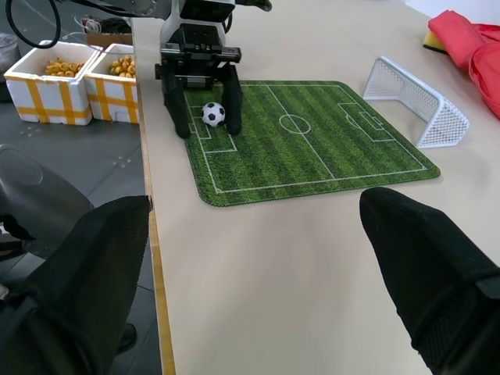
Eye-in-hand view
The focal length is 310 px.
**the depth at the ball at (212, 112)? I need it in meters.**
0.285 m

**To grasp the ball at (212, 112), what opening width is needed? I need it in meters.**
0.020 m

